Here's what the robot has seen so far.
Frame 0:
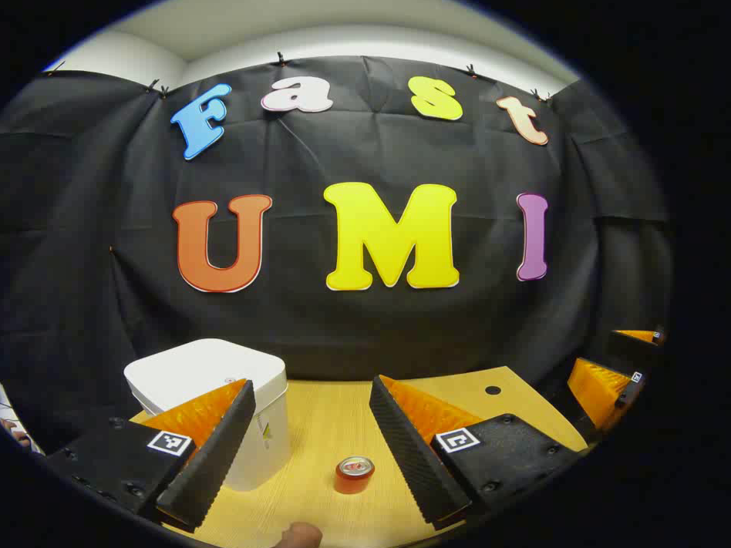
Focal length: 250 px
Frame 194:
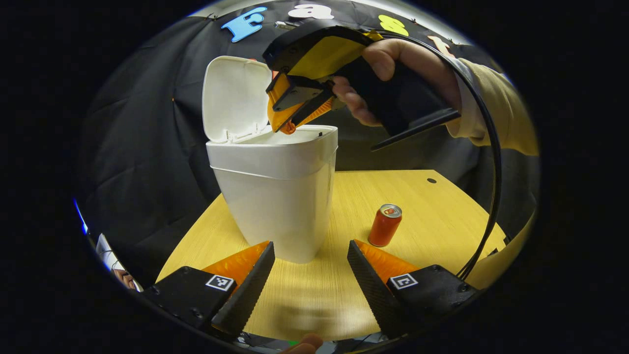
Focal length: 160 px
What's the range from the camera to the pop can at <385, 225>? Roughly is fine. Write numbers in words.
Twenty-nine centimetres.
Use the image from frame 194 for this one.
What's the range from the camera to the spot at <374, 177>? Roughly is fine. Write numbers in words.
Sixty-five centimetres.
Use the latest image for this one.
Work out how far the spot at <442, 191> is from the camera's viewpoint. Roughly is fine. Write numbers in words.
Fifty-three centimetres.
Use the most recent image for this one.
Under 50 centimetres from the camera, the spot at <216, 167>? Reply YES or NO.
YES.
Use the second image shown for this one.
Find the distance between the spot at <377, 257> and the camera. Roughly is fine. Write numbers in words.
Ten centimetres.
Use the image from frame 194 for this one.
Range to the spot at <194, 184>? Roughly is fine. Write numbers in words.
Sixty-one centimetres.
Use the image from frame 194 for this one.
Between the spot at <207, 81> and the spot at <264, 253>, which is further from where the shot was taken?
The spot at <207, 81>.
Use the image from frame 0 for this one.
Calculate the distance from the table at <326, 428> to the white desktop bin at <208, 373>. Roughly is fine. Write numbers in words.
Thirty-five centimetres.
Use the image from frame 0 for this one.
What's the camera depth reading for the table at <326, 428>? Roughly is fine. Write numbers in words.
Forty-five centimetres.
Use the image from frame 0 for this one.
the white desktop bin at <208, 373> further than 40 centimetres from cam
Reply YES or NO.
NO.
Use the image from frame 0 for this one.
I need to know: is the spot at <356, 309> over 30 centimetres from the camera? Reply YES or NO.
YES.
